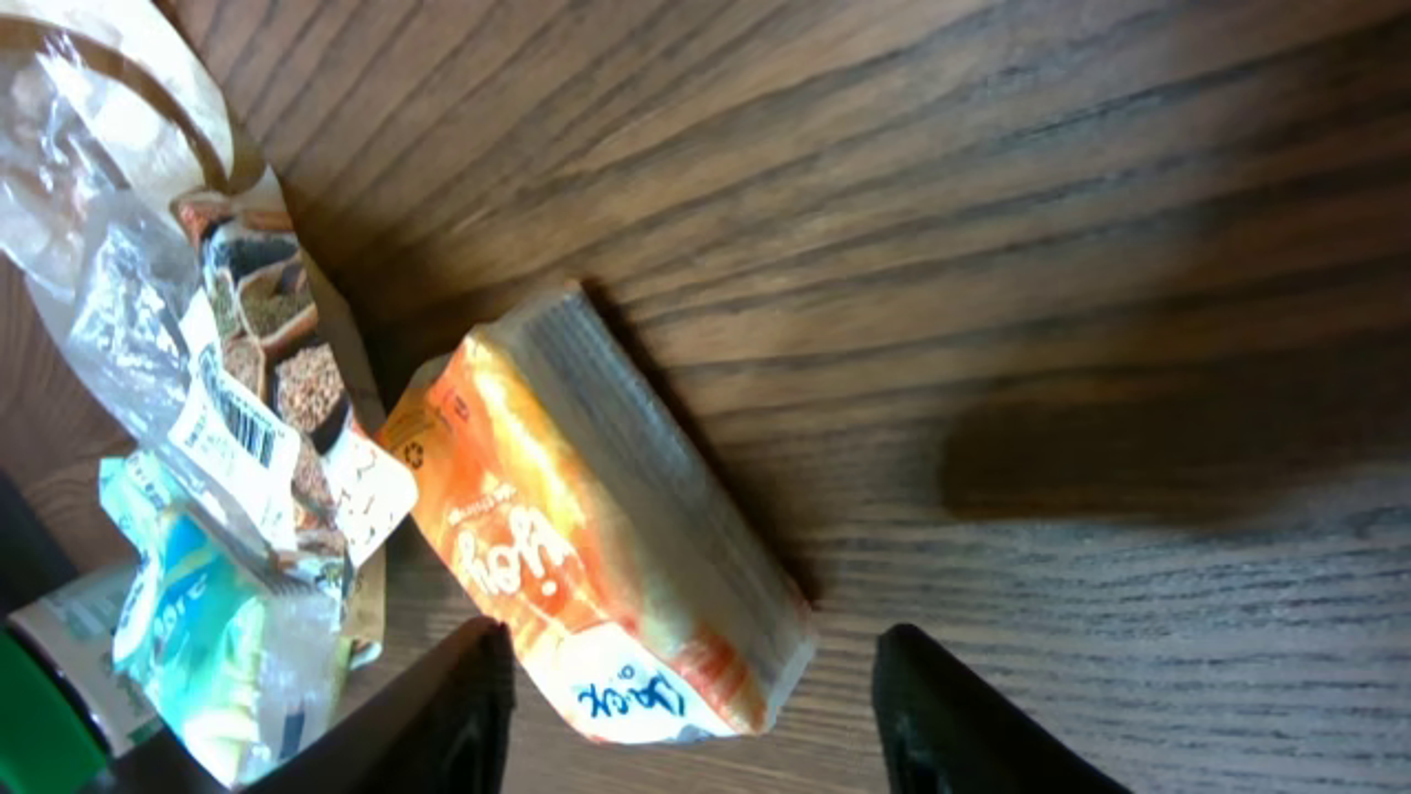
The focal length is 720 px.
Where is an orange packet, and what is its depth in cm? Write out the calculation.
Pixel: (580, 521)
Opposite edges: (456, 350), (735, 734)
Size in the image = √((735 − 456)² + (734 − 350)²) = 475 px
Actual size ≈ 7.1 cm
Depth = focal length × actual size ÷ size in the image = 720 × 7.1 ÷ 475 = 10.8 cm
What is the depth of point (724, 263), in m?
0.11
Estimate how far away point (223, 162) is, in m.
0.15
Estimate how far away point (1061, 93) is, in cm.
7.7
